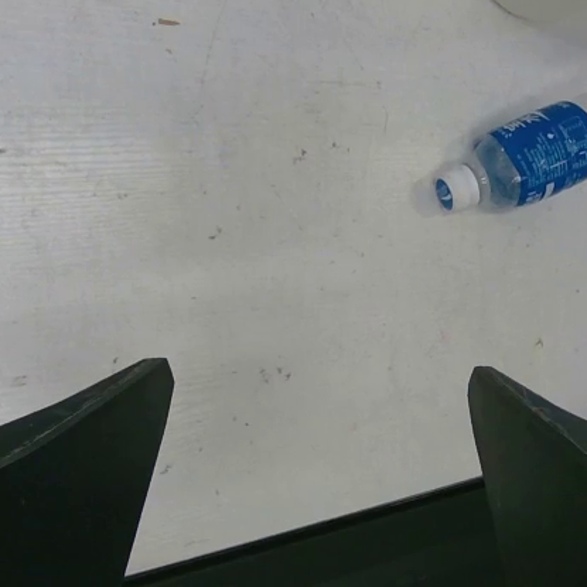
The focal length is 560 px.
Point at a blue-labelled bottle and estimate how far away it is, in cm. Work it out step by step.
Pixel: (545, 152)
Opposite edges: (553, 105), (585, 179)
Apparent size = √((585 − 553)² + (179 − 105)²) = 81 px
Physical size ≈ 5.9 cm
Depth = focal length × physical size ÷ apparent size = 560 × 5.9 ÷ 81 = 40.8 cm
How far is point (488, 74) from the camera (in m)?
0.43
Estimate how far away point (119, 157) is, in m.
0.33
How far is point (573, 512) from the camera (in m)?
0.08
